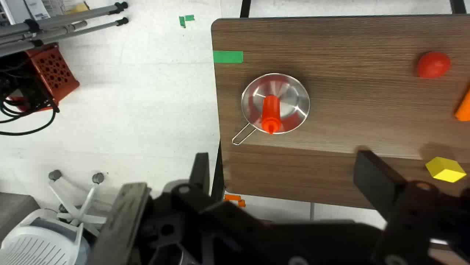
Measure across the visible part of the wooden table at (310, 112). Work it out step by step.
Physical size ≈ 45.9 cm
Endpoints: (218, 114), (454, 110)
Size in pixels = √((454 − 218)² + (114 − 110)²) = 236 px
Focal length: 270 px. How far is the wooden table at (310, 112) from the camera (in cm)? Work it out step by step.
Distance = focal length × physical size ÷ size in pixels = 270 × 45.9 ÷ 236 = 52.5 cm
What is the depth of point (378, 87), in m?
0.51
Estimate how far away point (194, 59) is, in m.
1.29
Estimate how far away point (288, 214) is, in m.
1.83
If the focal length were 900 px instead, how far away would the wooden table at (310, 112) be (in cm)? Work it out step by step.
Distance = focal length × physical size ÷ size in pixels = 900 × 45.9 ÷ 236 = 175.0 cm
